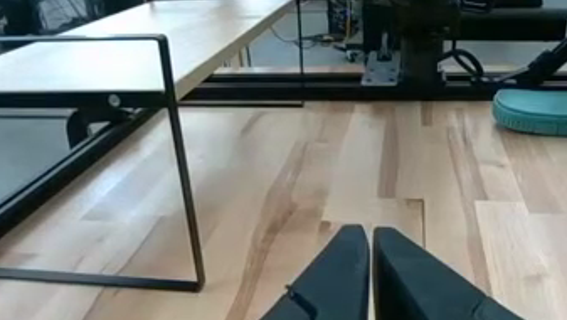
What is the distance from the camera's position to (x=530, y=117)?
60.9 cm

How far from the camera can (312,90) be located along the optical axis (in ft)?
2.553

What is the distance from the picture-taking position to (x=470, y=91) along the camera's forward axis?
73.0 centimetres

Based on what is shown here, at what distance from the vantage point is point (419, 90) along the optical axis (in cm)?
74.8

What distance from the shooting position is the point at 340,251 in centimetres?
9.2
